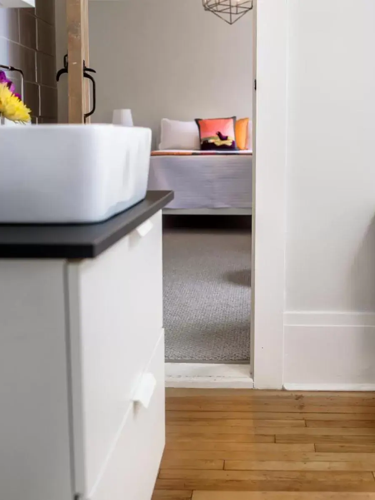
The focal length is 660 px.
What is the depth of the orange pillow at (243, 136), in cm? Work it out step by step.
Endpoints: (242, 118), (242, 150)
Physical span: about 36.0 cm
Apparent span = 150 - 118 = 32 px
Depth = focal length * physical span / apparent span = 660 * 36.0 / 32 = 742.5 cm
